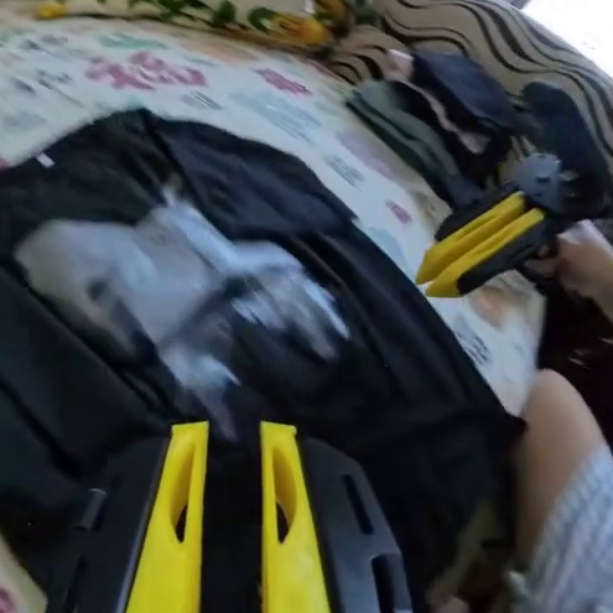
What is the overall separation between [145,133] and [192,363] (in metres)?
0.328

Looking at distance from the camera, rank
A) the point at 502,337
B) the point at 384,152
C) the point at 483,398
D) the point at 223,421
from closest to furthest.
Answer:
the point at 223,421 → the point at 483,398 → the point at 502,337 → the point at 384,152

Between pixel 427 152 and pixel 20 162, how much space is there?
0.773 meters

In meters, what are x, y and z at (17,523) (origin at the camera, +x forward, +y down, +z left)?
(0.144, 0.132, 0.191)

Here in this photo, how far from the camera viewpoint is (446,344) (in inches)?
17.06

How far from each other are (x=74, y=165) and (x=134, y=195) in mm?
92

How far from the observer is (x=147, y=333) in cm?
27.6

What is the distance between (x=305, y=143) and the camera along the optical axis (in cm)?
59.6

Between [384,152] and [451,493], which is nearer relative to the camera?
[451,493]

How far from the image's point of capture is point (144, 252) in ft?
1.052

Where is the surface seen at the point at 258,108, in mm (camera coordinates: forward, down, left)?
(612, -372, 70)

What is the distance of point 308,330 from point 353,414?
0.308ft

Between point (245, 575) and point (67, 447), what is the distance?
162 millimetres

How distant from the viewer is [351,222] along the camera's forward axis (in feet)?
1.584

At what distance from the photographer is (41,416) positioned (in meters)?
0.186

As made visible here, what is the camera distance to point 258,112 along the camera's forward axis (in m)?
0.600

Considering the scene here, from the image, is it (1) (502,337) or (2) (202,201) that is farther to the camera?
(1) (502,337)

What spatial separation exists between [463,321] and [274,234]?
313 millimetres

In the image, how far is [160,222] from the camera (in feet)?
1.145

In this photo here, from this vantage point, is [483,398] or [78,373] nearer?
[78,373]

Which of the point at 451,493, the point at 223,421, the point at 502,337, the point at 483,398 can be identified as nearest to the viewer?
the point at 223,421

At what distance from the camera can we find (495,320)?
584 millimetres

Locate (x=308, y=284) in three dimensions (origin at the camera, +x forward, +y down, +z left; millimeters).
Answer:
(387, -24, -3)
